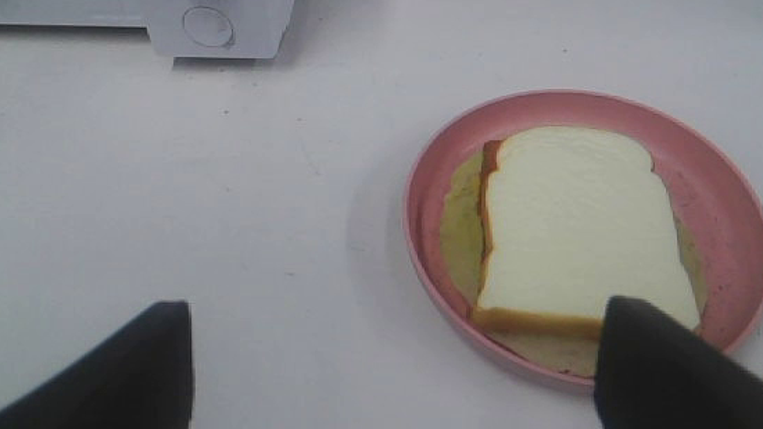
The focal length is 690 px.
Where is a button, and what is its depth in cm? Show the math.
Position in the image: (208, 28)
Endpoints: (183, 27), (232, 27)
Size in pixels = 232 - 183 = 49 px
True size ≈ 3.5 cm
Depth = focal length × true size / size in pixels = 690 × 3.5 / 49 = 49.3 cm
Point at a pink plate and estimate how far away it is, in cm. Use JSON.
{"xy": [715, 202], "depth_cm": 42.2}
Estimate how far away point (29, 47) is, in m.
0.559
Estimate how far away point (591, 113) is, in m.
0.464
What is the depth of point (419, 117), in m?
0.498
